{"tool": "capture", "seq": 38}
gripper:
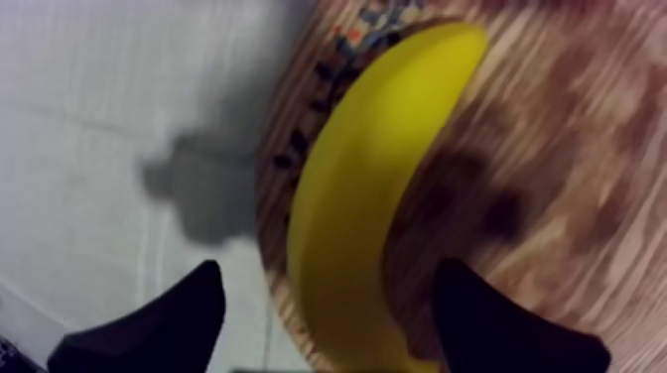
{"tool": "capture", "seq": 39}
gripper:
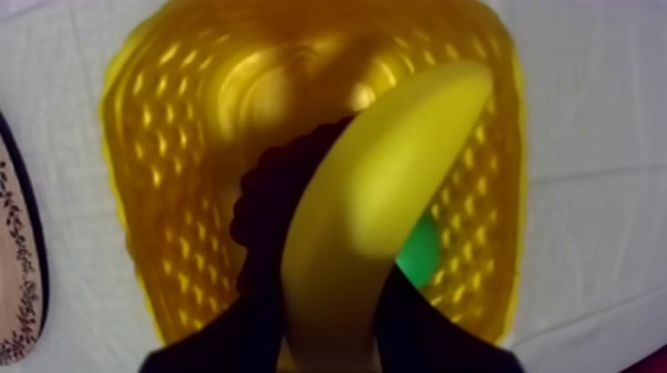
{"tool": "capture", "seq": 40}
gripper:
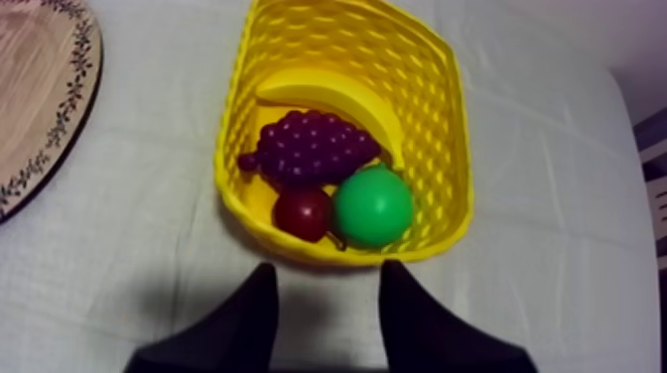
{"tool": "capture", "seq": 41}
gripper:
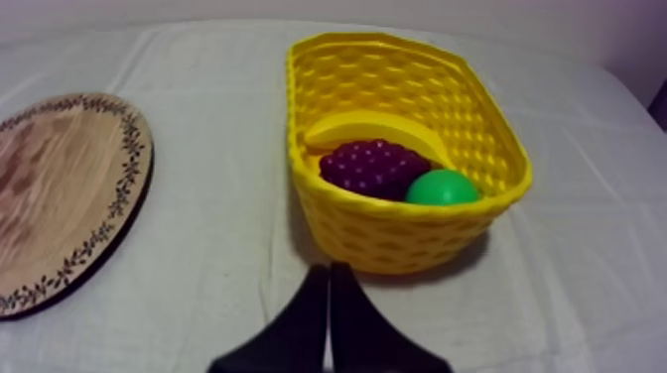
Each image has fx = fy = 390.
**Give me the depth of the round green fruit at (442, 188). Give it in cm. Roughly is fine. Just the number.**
30

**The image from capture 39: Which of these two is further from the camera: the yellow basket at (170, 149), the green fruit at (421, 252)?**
green fruit

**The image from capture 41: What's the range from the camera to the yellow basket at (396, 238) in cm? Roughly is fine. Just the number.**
24

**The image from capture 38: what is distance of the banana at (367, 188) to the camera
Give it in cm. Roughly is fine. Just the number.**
11

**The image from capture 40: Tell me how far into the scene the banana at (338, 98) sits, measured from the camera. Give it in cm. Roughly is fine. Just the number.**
36

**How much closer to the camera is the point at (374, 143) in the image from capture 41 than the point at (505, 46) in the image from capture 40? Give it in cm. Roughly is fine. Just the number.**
17

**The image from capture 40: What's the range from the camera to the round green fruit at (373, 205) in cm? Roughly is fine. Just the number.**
29

